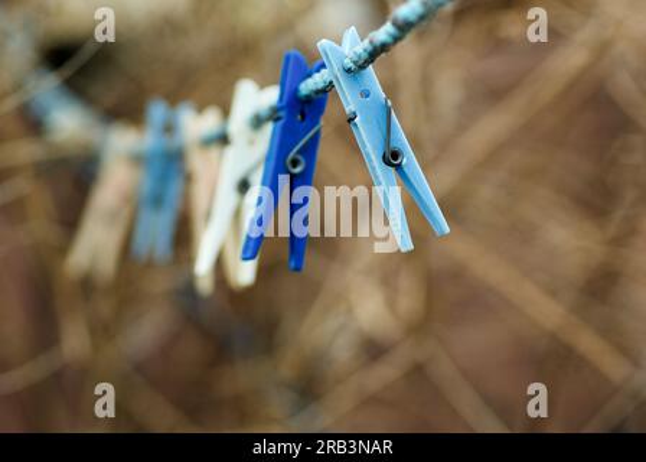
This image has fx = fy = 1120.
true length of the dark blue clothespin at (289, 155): 7.1 centimetres
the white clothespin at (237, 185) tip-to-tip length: 7.7 centimetres
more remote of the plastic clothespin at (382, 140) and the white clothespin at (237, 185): The white clothespin
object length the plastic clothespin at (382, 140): 6.7 centimetres
